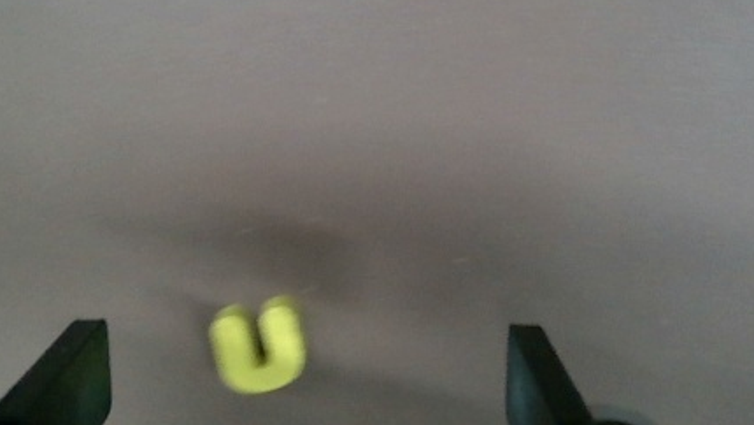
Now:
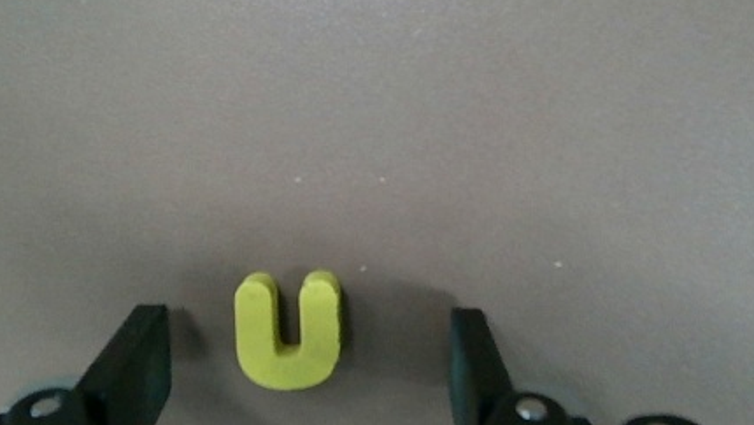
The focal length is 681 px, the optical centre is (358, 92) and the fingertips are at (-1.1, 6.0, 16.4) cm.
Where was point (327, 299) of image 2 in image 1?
[287, 319]
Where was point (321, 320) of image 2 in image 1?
[283, 336]
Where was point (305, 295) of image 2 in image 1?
[270, 320]
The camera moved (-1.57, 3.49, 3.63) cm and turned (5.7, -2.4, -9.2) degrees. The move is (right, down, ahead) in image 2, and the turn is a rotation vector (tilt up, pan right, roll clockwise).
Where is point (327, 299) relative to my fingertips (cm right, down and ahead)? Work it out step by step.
Match in image 1: (287, 319)
Lens distortion: small
Corrected for the turn = (287, 319) rotated by (-5.7, 2.4, 9.2) degrees = (271, 383)
Shift in y = 383 - 299 = 84 px
Pixels from centre = 383 - 92 = 291 px
Depth = (focal length × move down - pixels from centre × move ahead) / shift = (681 × 3.49 - 291 × 3.63) / 84 = (2376.69 - 1056.33) / 84 = 1320.36 / 84 = 15.7 cm
Right of the camera = (x - centre x) × depth / focal length = (327 - 358) × 15.7 / 681 = -0.7 cm
Down from the camera = (y - centre y) × depth / focal length = (299 - 92) × 15.7 / 681 = 4.8 cm
Offset = (right, down, depth) - fingertips = (-0.7, 4.8, 15.7) - (-1.1, 6.0, 16.4) = (0.4, -1.2, -0.7) cm
If I closed now, would that point be between the fingertips? maybe
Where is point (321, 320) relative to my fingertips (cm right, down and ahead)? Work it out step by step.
Match in image 1: (283, 336)
Lens distortion: small
Corrected for the turn = (283, 336) rotated by (-5.7, 2.4, 9.2) degrees = (264, 400)
Shift in y = 400 - 320 = 80 px
Pixels from centre = 400 - 92 = 308 px
Depth = (focal length × move down - pixels from centre × move ahead) / shift = (681 × 3.49 - 308 × 3.63) / 80 = (2376.69 - 1118.04) / 80 = 1258.65 / 80 = 15.7 cm
Right of the camera = (x - centre x) × depth / focal length = (321 - 358) × 15.7 / 681 = -0.9 cm
Down from the camera = (y - centre y) × depth / focal length = (320 - 92) × 15.7 / 681 = 5.3 cm
Offset = (right, down, depth) - fingertips = (-0.9, 5.3, 15.7) - (-1.1, 6.0, 16.4) = (0.2, -0.7, -0.7) cm
If I closed now, would that point be between the fingertips? yes
